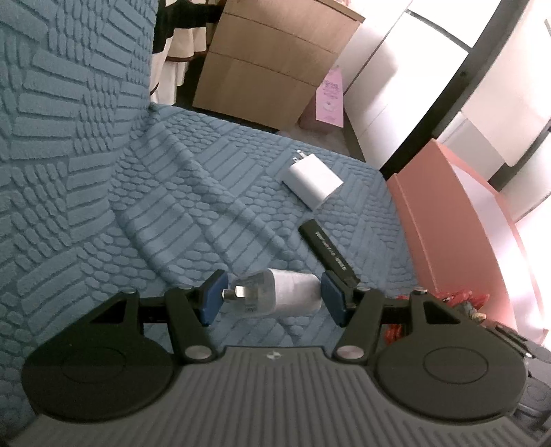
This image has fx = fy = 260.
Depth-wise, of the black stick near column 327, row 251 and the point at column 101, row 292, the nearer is the point at column 101, row 292.
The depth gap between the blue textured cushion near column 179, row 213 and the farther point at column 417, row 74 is 23.0 in.
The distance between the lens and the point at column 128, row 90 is 7.9 in.
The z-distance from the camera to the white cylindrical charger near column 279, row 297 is 5.1 in.
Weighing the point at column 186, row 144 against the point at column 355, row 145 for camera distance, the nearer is the point at column 186, row 144.
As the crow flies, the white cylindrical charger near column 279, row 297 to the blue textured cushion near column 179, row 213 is 5.5 in.
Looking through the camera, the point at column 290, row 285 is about 5.3 in away.
